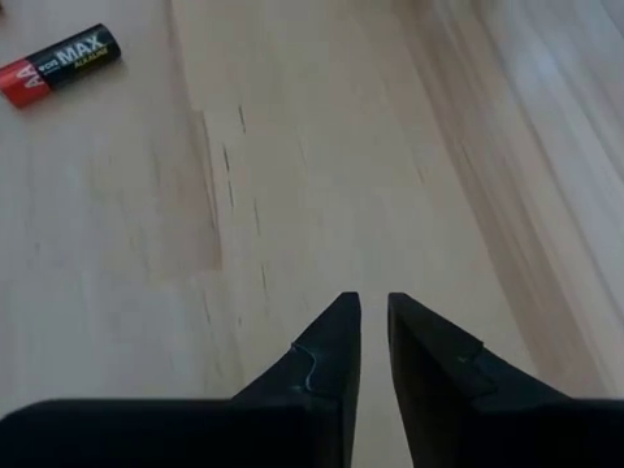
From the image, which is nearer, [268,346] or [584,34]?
[268,346]

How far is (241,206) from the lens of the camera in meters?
0.175

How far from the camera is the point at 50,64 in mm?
174

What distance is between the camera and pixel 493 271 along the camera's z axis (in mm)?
177

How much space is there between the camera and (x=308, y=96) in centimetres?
19.8

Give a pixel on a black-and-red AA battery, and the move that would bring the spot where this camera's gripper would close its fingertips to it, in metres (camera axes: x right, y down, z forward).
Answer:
[53, 65], offset (-0.120, -0.087, 0.066)

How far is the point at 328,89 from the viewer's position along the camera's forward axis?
202 mm

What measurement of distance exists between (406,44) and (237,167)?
0.374ft

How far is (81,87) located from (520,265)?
0.206 metres

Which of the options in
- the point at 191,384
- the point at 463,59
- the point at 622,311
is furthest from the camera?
the point at 463,59

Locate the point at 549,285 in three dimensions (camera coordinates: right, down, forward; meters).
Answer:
(0.104, 0.022, 0.178)

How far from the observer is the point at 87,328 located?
0.497 feet

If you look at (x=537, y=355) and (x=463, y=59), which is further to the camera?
(x=463, y=59)

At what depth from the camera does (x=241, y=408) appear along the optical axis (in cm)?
3.4

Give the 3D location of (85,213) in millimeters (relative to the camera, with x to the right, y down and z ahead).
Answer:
(-87, -8, 166)

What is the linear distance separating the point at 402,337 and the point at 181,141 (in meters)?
0.136

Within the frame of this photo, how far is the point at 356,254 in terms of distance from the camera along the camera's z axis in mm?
173

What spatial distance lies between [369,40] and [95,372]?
0.193m
